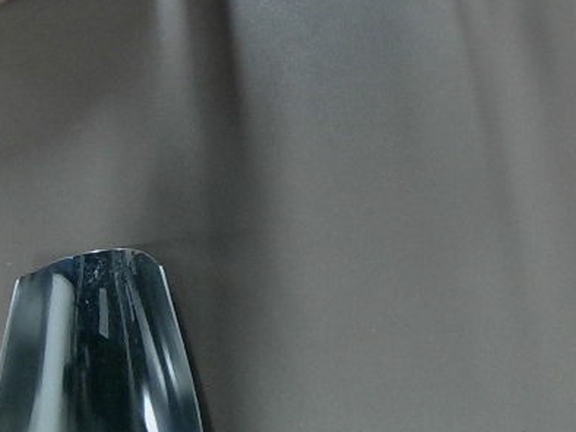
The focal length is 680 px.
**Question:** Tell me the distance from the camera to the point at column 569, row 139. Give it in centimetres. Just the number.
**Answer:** 33.5

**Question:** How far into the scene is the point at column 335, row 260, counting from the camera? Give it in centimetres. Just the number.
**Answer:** 33.4

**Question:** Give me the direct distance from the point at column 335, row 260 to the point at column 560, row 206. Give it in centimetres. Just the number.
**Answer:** 11.5

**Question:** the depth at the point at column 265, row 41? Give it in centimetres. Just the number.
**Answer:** 34.7

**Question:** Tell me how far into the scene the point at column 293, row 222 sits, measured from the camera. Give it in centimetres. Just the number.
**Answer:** 33.7

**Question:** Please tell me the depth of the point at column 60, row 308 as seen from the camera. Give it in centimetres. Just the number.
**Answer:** 31.7

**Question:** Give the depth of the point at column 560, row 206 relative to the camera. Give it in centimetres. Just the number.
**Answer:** 33.2

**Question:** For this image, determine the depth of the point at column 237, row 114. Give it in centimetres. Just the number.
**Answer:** 34.3

